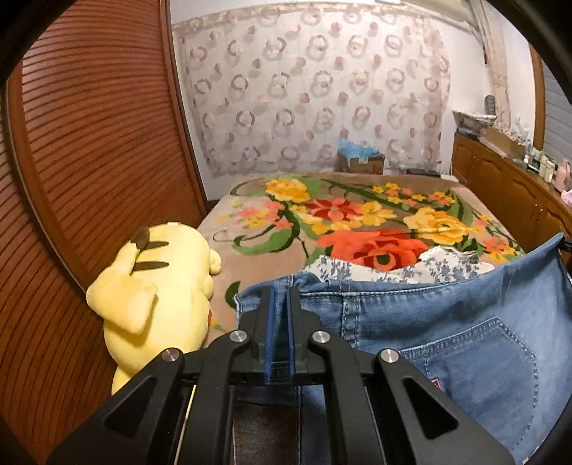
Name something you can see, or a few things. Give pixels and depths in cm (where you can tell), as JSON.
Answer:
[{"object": "bed", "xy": [250, 229], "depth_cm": 74.7}, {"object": "jeans", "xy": [447, 322]}]

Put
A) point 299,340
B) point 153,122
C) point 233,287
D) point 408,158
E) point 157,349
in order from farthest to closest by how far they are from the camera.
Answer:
point 408,158, point 153,122, point 233,287, point 157,349, point 299,340

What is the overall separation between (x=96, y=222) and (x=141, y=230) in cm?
13.3

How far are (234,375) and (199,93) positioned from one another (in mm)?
1921

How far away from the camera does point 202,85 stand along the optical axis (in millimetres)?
1361

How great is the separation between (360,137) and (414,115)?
1.710 feet

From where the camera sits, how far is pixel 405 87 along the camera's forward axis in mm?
1215

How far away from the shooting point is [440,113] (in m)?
1.258

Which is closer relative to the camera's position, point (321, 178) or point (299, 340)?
point (299, 340)

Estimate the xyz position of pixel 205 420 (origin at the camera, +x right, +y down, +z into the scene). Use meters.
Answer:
(-0.019, 0.045, 0.039)

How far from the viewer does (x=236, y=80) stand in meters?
1.340

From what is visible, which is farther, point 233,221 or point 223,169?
point 223,169

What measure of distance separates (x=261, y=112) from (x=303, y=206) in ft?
3.479

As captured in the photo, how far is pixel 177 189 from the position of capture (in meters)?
0.780

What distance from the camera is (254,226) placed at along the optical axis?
0.764 meters

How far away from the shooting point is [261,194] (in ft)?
3.233

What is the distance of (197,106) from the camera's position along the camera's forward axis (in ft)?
4.826

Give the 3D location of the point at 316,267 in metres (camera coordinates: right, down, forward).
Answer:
(0.075, 0.057, 0.456)
